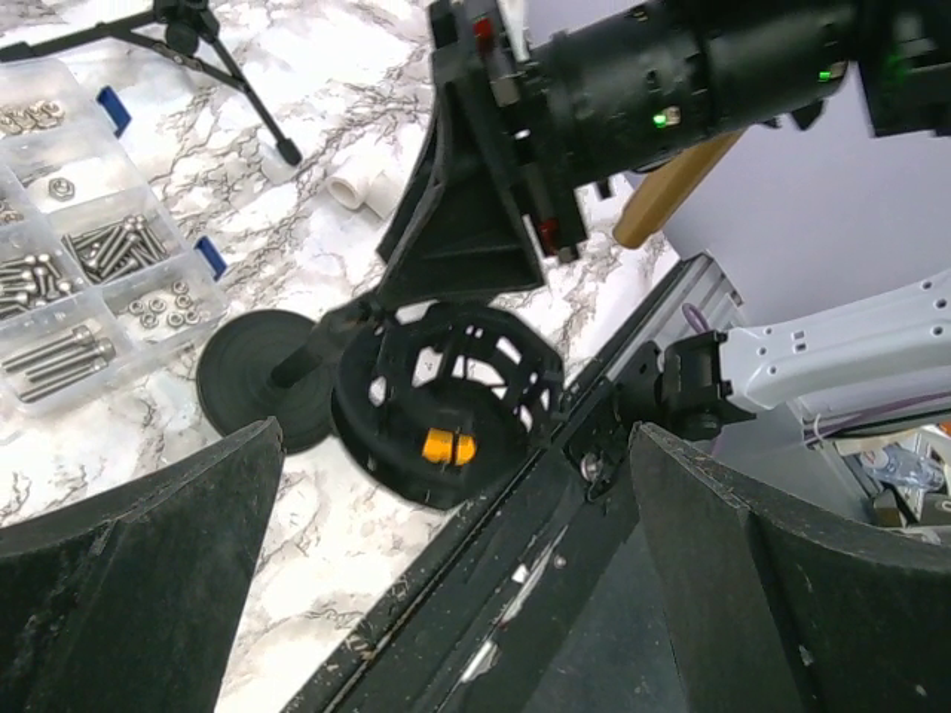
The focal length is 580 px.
Question: What's the horizontal offset of the small tripod from the tool tip in this view? Reply in plain English.
Answer: The lateral offset of the small tripod from the gripper fingertips is 199 millimetres to the left.

Question: Along the line the hand is pointing, how far ahead of the fingertips does the small tripod lie? Reply in plain English.
Answer: Moving straight along its axis, the tool tip reaches the level of the small tripod after 360 millimetres.

